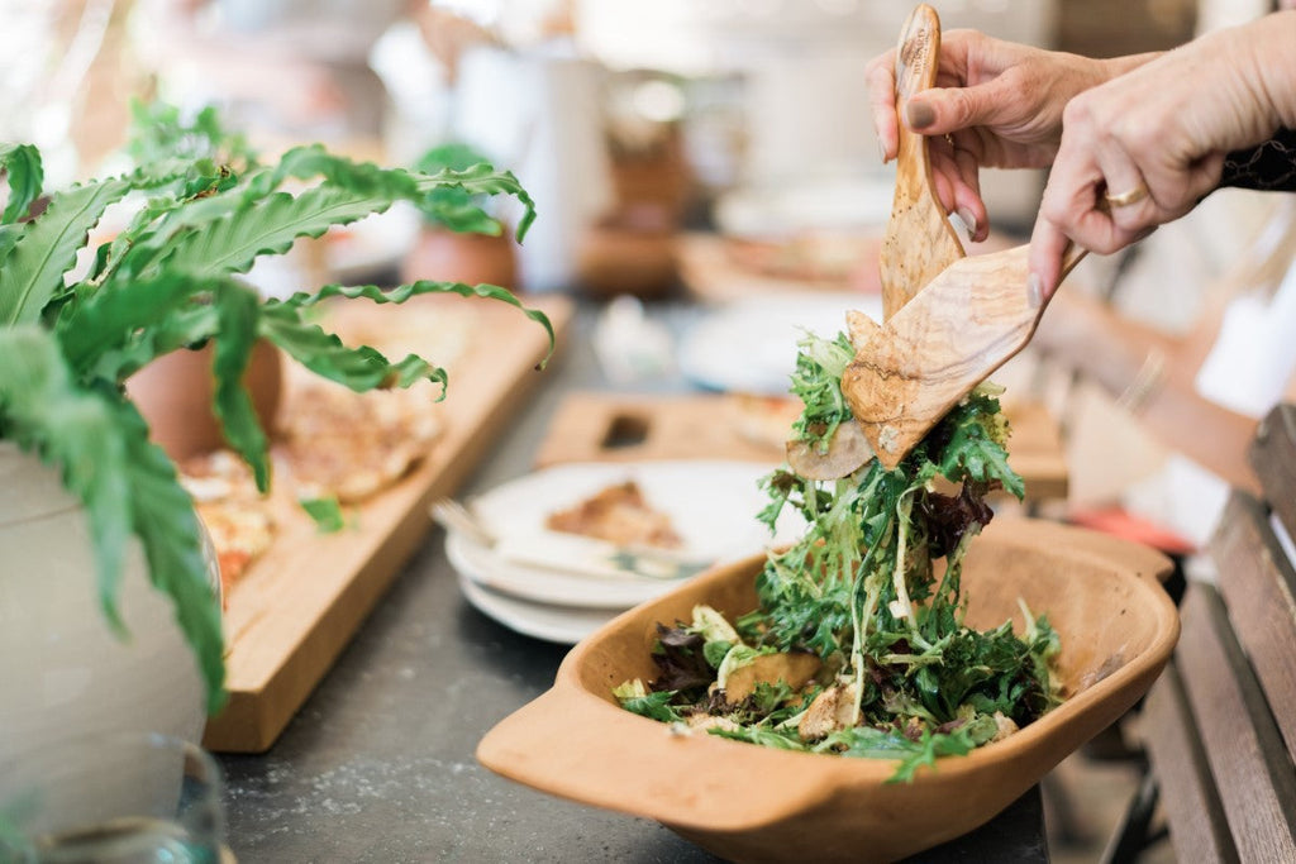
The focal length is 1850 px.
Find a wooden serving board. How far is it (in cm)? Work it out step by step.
Location: (749, 432)
Edges: (551, 424), (1065, 450)
Span in pixels = sqrt((1065 - 551)^2 + (450 - 424)^2) = 515 px
Physical span ≈ 43.1 cm
Distance = focal length * physical span / span in pixels = 1850 * 43.1 / 515 = 154.8 cm
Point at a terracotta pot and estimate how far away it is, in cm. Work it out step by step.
Location: (193, 396)
Edges: (141, 413), (281, 377)
Span in pixels = sqrt((281 - 141)^2 + (413 - 377)^2) = 145 px
Physical span ≈ 10.9 cm
Distance = focal length * physical span / span in pixels = 1850 * 10.9 / 145 = 139.1 cm
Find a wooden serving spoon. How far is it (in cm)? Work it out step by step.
Location: (942, 348)
Edges: (862, 426), (1077, 248)
Span in pixels = sqrt((1077 - 862)^2 + (426 - 248)^2) = 279 px
Physical span ≈ 14.6 cm
Distance = focal length * physical span / span in pixels = 1850 * 14.6 / 279 = 96.8 cm
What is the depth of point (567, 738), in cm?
88.1
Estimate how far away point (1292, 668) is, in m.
1.07
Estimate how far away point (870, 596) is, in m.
1.00
